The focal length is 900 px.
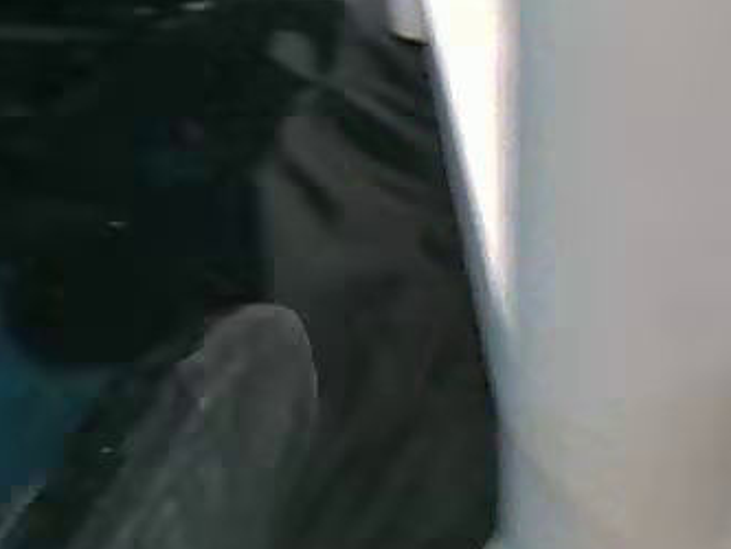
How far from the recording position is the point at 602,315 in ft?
0.304

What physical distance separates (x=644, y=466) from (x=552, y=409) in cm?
1.2

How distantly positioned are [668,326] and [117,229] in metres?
0.343

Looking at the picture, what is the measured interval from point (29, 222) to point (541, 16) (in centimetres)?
36.7

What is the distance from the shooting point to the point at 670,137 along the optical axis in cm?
8.2

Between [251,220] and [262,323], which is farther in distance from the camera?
[251,220]

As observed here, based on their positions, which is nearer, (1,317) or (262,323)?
(262,323)

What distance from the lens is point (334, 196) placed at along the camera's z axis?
41.3cm

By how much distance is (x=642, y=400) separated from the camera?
0.096 metres

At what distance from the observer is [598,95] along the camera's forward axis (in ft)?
0.273

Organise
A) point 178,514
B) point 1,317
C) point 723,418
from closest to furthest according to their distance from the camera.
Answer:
point 178,514 < point 723,418 < point 1,317

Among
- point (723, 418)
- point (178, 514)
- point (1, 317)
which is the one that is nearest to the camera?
point (178, 514)

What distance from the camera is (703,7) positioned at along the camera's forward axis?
75mm

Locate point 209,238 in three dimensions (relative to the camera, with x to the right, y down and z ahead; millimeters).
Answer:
(-64, -16, 389)

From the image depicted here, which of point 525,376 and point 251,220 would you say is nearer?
point 525,376

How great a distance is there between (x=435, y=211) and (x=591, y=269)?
0.991 feet

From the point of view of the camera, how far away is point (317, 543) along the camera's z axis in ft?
0.802

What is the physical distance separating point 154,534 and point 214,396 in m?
0.015

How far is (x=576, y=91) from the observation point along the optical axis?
0.277 ft

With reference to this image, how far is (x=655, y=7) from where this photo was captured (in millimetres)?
77

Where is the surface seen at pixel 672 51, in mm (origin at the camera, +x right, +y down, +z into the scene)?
(28, -20, 78)

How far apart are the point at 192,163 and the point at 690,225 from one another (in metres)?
0.391

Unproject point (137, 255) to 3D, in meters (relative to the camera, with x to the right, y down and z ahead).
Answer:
(-0.092, -0.008, 0.382)
